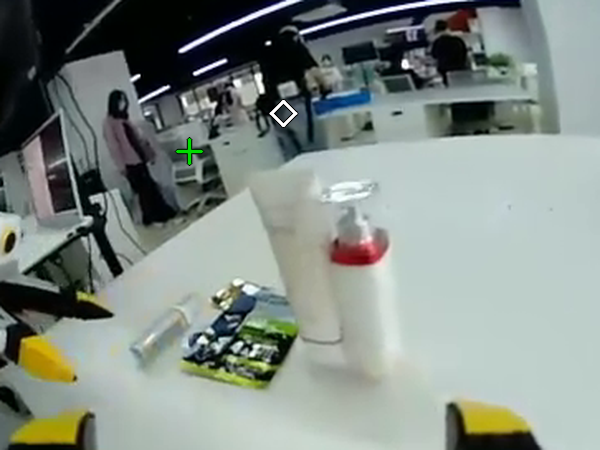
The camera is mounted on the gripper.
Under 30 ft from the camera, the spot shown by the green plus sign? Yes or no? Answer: yes
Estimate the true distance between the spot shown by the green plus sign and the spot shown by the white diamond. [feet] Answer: 4.4
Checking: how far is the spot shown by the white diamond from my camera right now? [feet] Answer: 8.0
